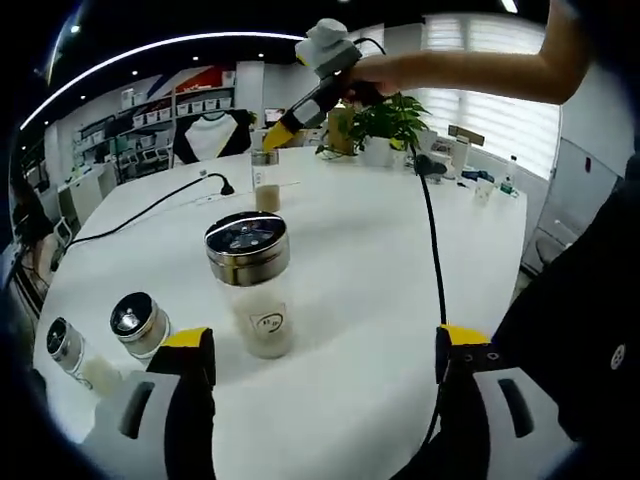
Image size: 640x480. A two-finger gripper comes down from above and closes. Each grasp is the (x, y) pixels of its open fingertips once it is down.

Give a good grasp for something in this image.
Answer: [[200, 277], [302, 257]]

